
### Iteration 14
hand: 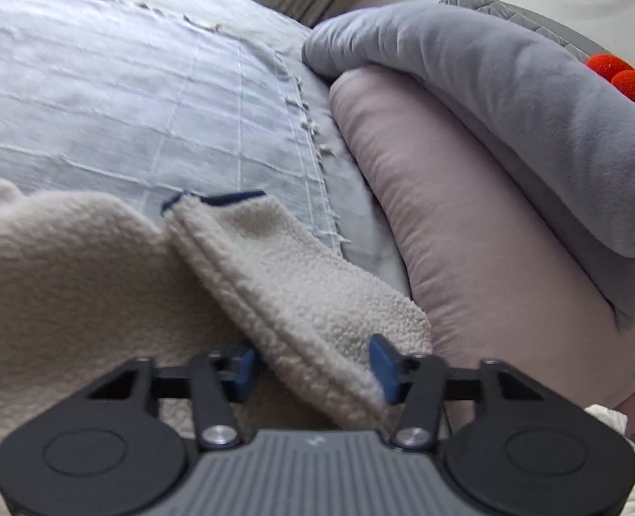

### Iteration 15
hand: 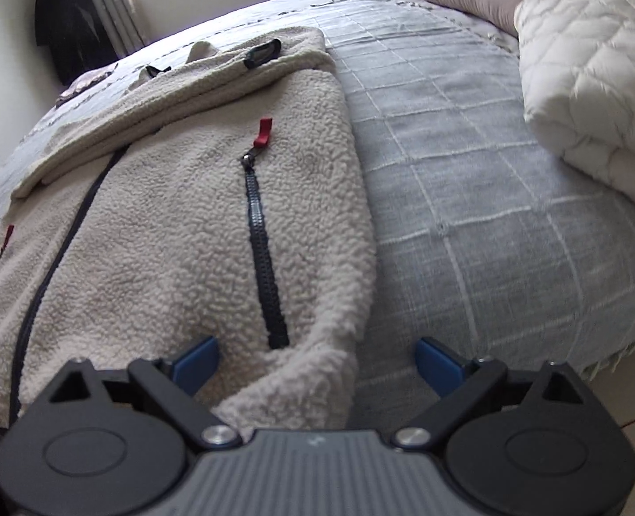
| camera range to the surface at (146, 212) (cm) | 23.1 |
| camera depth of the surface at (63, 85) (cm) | 167.5 |
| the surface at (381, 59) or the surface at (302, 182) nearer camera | surface at (302, 182) |
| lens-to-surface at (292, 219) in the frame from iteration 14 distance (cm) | 18.9 |
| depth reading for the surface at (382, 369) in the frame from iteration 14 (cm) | 10.5 |
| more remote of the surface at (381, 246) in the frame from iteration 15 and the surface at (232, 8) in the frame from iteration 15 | surface at (232, 8) in the frame from iteration 15 |
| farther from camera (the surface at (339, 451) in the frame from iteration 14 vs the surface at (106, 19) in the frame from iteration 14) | surface at (106, 19) in the frame from iteration 14 |
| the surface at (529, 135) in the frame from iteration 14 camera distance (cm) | 21.2 |
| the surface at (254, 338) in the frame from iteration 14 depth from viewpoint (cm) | 11.4 |
